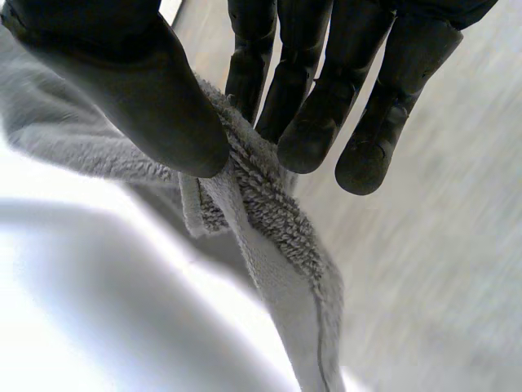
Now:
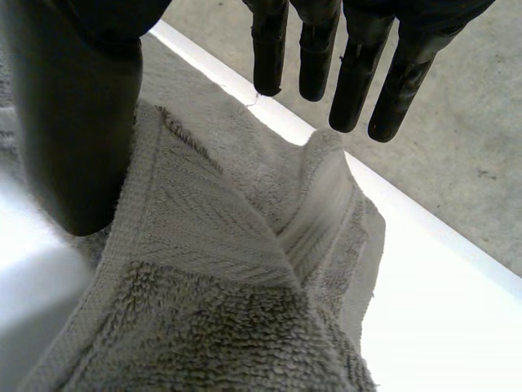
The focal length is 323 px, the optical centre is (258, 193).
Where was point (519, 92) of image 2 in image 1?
[488, 306]
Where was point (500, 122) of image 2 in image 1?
[477, 337]
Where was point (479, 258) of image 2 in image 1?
out of view
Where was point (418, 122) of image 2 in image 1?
[389, 329]
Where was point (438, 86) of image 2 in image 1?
[402, 291]
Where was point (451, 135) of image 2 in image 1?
[427, 347]
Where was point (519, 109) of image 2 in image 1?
[494, 325]
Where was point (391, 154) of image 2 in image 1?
[367, 363]
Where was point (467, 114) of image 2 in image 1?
[439, 325]
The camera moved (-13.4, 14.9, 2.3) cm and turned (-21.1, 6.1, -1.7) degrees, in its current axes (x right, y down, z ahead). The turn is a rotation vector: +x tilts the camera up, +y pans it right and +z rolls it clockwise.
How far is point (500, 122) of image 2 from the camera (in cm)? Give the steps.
Match in image 1: (477, 337)
Lens distortion: small
Corrected for the turn = (477, 337) rotated by (21.1, -6.1, 1.7) degrees = (412, 210)
Parallax in x = 412 - 500 = -88 px
Pixels from centre = 412 - 258 = 154 px
Depth = (focal length * move right - pixels from centre * move ahead) / parallax = (323 * (-13.4) - 154 * 2.3) / (-88) = (-4328.2 - 354.2) / (-88) = -4682.4 / (-88) = 53.2 cm
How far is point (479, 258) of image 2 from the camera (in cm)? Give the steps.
Match in image 1: out of view, so can't triangulate
Depth ~ 51.0 cm
